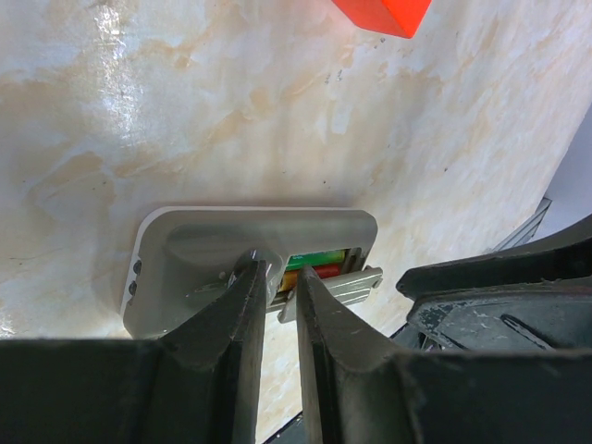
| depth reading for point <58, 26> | 9 centimeters |
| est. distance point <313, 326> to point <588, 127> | 71 centimeters |
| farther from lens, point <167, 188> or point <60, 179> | point <167, 188> |
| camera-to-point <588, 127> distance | 62 centimeters |
